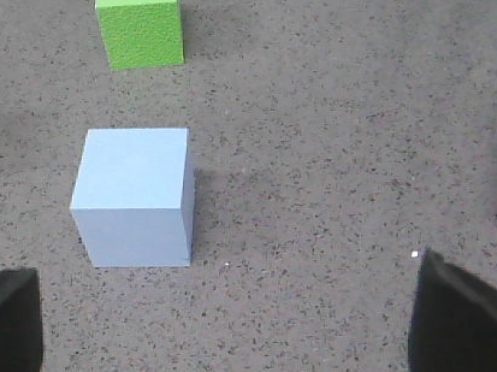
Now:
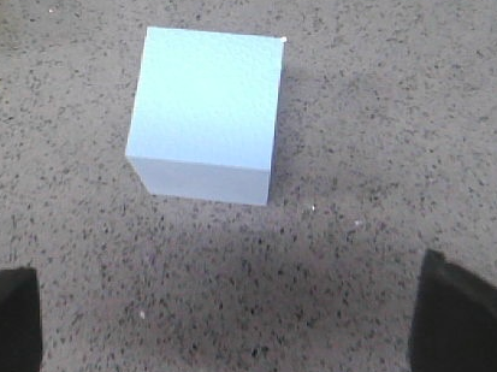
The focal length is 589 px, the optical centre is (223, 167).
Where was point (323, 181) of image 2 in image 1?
[234, 244]
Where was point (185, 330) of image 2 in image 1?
[124, 368]
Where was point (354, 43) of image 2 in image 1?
[251, 151]
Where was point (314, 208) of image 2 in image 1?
[229, 264]
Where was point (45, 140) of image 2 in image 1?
[6, 237]
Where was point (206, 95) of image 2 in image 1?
[132, 164]
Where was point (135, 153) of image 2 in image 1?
[77, 206]
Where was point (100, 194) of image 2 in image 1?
[52, 272]
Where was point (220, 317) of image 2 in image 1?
[154, 355]
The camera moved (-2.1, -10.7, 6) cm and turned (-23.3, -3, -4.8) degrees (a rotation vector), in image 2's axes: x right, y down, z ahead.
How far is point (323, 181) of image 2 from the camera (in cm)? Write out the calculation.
Same point in image 1: (234, 244)
Lens distortion: small
Without the rotation = (234, 244) rotated by (23.3, 3, 4.8) degrees = (270, 2)
Disparity in y = 2 - 181 = -179 px
Pixels from centre = 2 - 167 = -165 px
Depth = (focal length * move down - pixels from centre * move ahead) / disparity = (589 * (-10.7) - (-165) * 6) / (-179) = (-6302.3 - (-990)) / (-179) = -5312.3 / (-179) = 29.7 cm
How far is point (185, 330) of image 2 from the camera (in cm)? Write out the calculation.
Same point in image 1: (124, 368)
Lens distortion: small
Without the rotation = (124, 368) rotated by (23.3, 3, 4.8) degrees = (154, 114)
Disparity in y = 114 - 330 = -216 px
Pixels from centre = 114 - 167 = -53 px
Depth = (focal length * move down - pixels from centre * move ahead) / disparity = (589 * (-10.7) - (-53) * 6) / (-216) = (-6302.3 - (-318)) / (-216) = -5984.3 / (-216) = 27.7 cm
